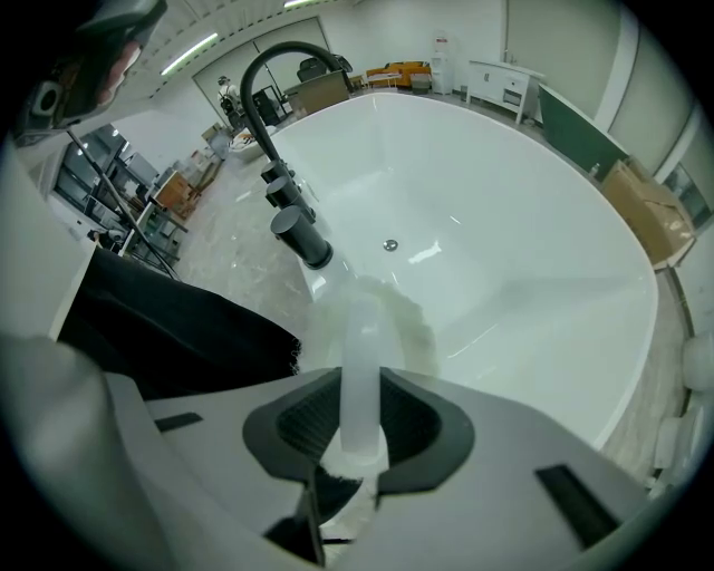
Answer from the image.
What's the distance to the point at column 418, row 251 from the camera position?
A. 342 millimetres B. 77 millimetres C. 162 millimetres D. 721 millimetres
D. 721 millimetres

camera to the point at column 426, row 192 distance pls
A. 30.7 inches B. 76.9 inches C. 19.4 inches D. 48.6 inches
A. 30.7 inches

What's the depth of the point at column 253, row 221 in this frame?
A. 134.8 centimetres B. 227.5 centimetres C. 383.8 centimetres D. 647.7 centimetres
A. 134.8 centimetres

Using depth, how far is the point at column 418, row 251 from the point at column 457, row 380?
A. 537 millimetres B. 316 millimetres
A. 537 millimetres

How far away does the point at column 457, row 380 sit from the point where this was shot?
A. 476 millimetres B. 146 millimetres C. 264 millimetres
A. 476 millimetres

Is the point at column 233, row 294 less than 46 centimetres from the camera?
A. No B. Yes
A. No

